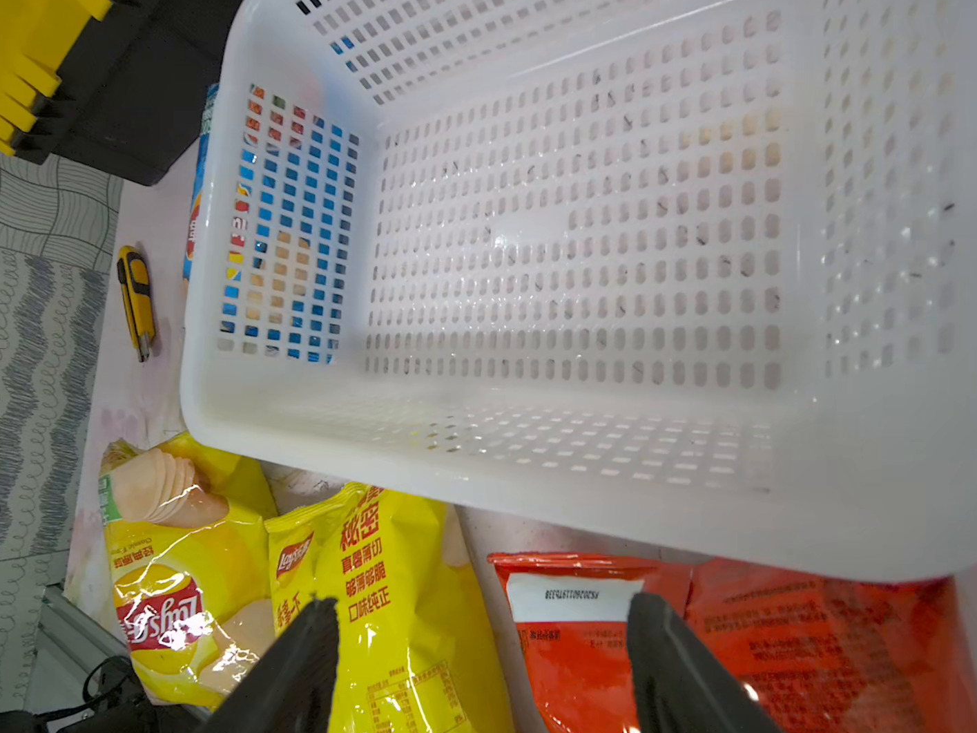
**Question:** Which way, and how far, should the hand shift sideways to be centered on the red bag seen at (753, 669), in mm? Number only. Count right as positive.
**Answer:** 82

**Question:** If the gripper moves 50 mm in the direction it points, is it still short of the red bag seen at (753, 669), or not? (Y/N)
**Answer:** N.

